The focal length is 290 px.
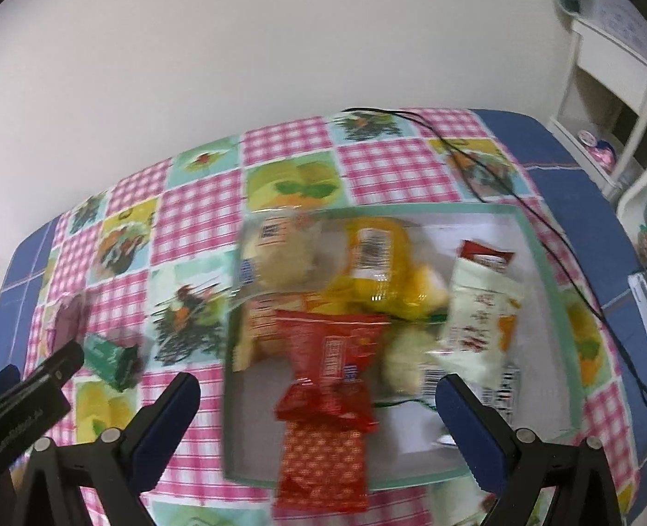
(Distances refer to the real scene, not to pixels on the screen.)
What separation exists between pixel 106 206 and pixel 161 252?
20.1cm

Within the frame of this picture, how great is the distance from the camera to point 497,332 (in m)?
0.170

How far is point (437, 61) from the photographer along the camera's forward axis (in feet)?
1.148

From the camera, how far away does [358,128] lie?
373 millimetres

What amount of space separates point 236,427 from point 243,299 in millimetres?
103

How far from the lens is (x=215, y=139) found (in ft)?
1.334

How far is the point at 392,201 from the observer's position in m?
0.299

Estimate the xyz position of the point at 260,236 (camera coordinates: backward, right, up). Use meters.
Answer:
(-0.220, -0.049, 0.021)

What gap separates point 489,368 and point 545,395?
9.1cm

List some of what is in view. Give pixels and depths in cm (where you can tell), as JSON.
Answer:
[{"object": "white packet", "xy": [482, 322], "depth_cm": 17.6}, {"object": "red packet", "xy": [329, 372], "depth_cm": 15.4}, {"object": "shallow tray", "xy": [558, 308], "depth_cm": 19.4}, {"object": "black cable", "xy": [565, 243]}, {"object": "yellow bag", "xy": [380, 266], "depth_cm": 19.6}]

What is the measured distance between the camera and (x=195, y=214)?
32.2 cm

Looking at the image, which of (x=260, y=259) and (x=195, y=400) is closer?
(x=195, y=400)

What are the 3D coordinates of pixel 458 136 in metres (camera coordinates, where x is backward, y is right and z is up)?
(-0.357, 0.197, 0.190)

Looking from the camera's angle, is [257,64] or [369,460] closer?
[369,460]

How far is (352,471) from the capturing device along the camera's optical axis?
0.147m

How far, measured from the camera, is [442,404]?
95mm

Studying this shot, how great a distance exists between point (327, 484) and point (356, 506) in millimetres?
25

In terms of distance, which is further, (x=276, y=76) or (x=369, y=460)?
(x=276, y=76)
